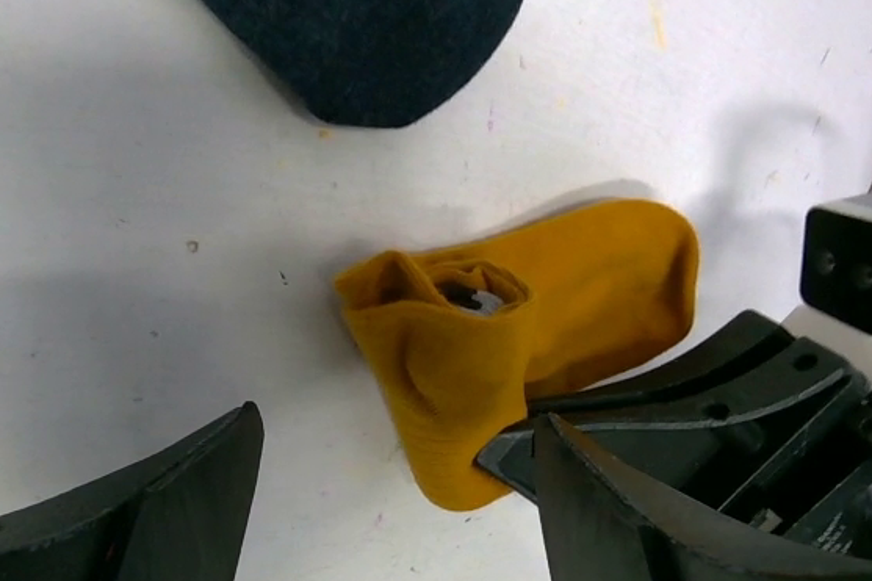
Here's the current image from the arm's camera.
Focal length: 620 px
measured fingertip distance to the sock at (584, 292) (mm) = 114
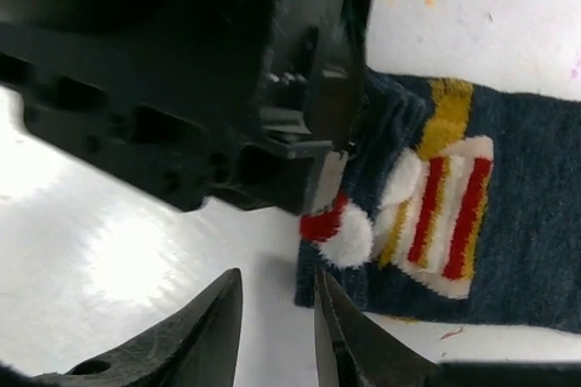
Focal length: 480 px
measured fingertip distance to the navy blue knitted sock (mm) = 75
